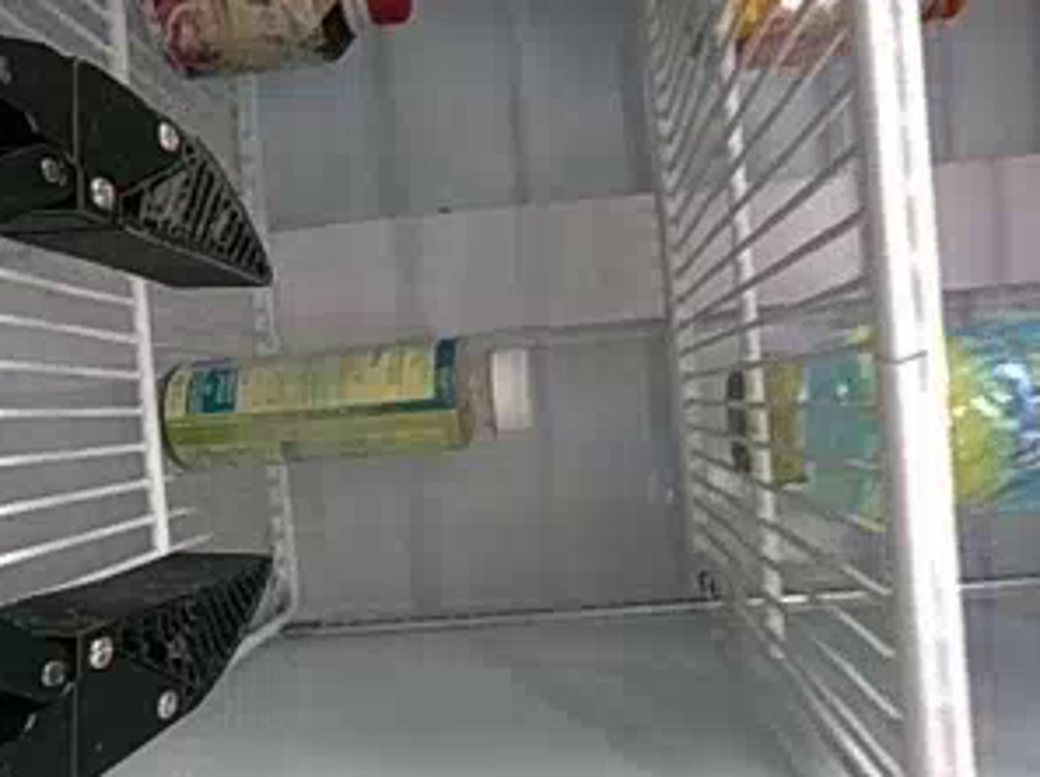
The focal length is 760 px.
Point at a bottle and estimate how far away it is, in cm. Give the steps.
Pixel: (428, 393)
Endpoints: (162, 421), (528, 388)
Size in pixels = √((528 - 162)² + (421 - 388)²) = 367 px
True size ≈ 17.6 cm
Depth = focal length · true size / size in pixels = 760 · 17.6 / 367 = 36.4 cm
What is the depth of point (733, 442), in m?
0.39
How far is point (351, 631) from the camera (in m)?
0.49
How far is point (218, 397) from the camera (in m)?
0.36
